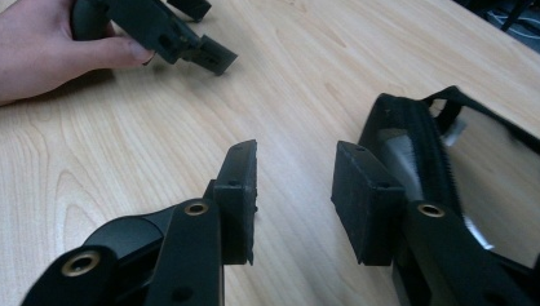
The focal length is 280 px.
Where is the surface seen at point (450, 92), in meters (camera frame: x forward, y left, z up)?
(0.181, -0.117, 0.039)

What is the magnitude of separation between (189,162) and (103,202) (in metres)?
0.061

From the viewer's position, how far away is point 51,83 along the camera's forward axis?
208mm

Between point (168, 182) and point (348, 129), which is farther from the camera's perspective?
point (348, 129)

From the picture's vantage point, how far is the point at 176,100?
238 mm

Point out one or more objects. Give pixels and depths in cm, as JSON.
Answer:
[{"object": "pouch", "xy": [415, 146], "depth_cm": 14.1}]

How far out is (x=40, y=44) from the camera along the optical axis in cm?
19.6

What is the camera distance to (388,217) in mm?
76

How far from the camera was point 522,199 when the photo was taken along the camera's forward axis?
212 mm

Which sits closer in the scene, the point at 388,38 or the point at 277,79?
the point at 277,79

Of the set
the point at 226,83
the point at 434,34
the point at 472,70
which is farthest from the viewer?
the point at 434,34

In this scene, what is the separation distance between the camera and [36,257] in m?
0.164

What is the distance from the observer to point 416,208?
0.232 ft

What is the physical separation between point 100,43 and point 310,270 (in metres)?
0.216

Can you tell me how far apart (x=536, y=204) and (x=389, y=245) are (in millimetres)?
213

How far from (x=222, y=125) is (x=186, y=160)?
4.1 centimetres

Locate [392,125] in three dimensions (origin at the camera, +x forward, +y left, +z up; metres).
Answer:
(0.165, -0.072, 0.016)

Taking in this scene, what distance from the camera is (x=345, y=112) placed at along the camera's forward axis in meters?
0.245
